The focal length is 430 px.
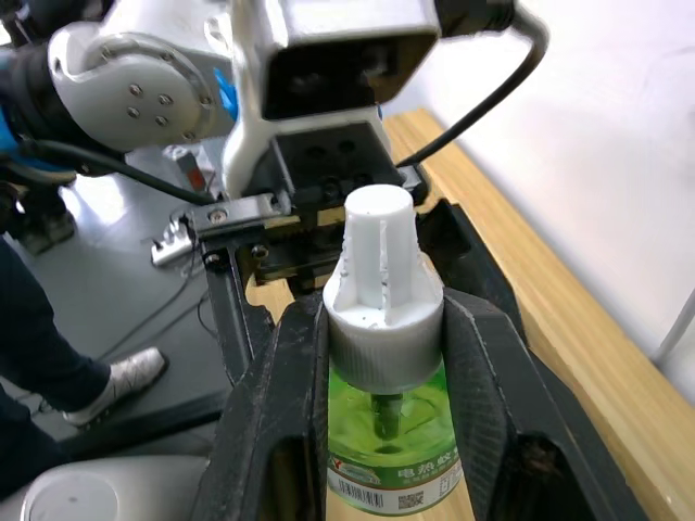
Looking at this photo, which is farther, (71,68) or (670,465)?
(670,465)

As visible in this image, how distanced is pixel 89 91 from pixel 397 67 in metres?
0.127

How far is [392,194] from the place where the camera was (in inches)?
3.32

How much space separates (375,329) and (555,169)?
0.335 meters

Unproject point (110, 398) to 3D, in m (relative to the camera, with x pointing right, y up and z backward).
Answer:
(-0.604, -0.357, -1.073)

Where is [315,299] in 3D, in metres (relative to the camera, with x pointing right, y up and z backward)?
(-0.007, -0.009, -0.092)

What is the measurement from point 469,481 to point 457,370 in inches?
0.77

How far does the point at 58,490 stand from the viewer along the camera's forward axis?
0.300 meters

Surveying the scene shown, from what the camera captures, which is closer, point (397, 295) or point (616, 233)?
point (397, 295)

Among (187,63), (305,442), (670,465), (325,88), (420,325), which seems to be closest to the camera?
(305,442)

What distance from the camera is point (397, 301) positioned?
0.276 ft

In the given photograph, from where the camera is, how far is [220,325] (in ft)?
0.389

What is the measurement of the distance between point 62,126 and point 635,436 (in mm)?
361

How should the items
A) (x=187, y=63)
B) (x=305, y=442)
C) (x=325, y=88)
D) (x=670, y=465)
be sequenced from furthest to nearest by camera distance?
(x=670, y=465) → (x=187, y=63) → (x=325, y=88) → (x=305, y=442)

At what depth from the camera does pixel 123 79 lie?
161mm

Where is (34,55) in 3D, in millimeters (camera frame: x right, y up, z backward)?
(-133, 87, -178)

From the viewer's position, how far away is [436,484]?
104 mm

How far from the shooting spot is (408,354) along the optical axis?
86 mm

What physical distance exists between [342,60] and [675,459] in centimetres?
30.1

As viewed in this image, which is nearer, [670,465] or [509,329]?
[509,329]

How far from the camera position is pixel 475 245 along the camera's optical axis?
13.2 centimetres

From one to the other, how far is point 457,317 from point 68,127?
19.2 cm

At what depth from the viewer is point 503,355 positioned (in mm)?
68
